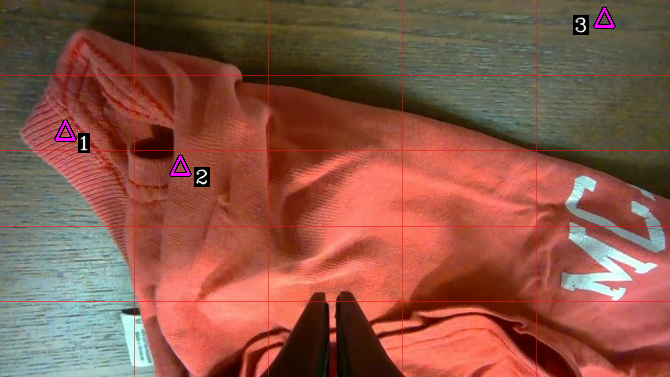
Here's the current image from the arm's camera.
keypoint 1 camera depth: 0.102 m.
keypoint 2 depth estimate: 0.101 m.
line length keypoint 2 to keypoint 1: 0.037 m.
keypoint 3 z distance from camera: 0.112 m.
